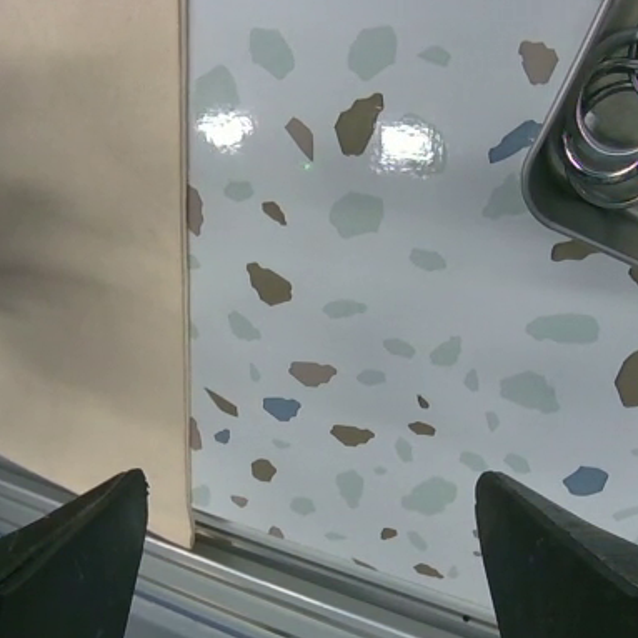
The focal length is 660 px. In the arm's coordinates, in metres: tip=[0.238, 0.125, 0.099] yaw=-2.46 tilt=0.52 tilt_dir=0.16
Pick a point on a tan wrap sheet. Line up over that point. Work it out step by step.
Tan wrap sheet: at (30, 107)
Where the gripper would land: (437, 311)
Offset right in the picture ≈ -0.160 m
Offset up in the picture ≈ 0.050 m
Picture right, in the arm's axes = (cos(yaw), sin(yaw)) = (cos(-2.46), sin(-2.46)) = (-0.777, -0.630)
Picture up, in the arm's axes = (-sin(yaw), cos(yaw)) = (0.630, -0.777)
Move = offset right * picture right + offset up * picture up = -0.160 * (-0.777, -0.630) + 0.050 * (0.630, -0.777) = (0.156, 0.062) m
Target = tip + move = (0.238, 0.125) + (0.156, 0.062) = (0.394, 0.187) m
Length of the move = sqrt(0.156^2 + 0.062^2) = 0.168 m
Already lined up (within 0.02 m)? 0.168 >= 0.02, so no
